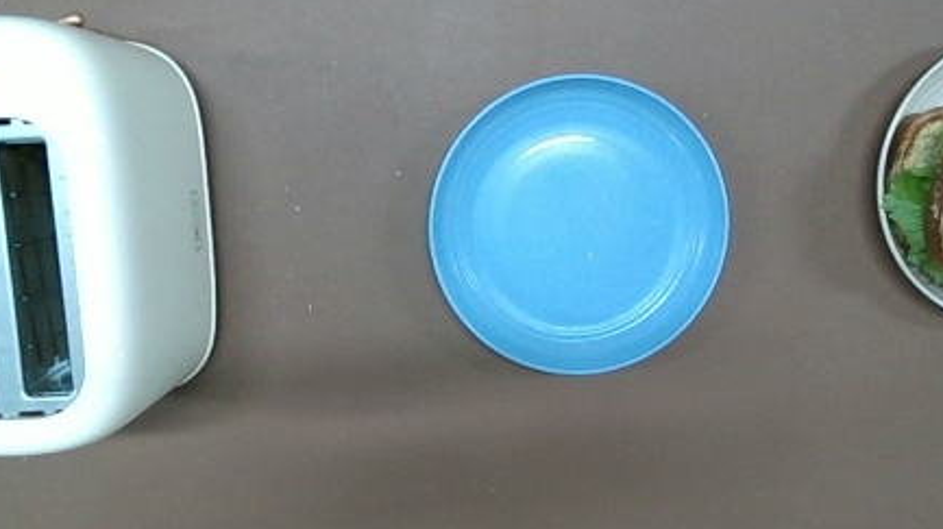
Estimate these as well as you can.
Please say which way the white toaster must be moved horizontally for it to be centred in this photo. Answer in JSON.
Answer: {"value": "right"}
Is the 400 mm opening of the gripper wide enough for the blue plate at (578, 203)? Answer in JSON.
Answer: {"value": true}
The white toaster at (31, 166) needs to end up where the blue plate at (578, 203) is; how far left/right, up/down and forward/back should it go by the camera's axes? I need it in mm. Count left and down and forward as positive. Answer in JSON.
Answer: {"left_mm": -299, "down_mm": 10, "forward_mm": 141}
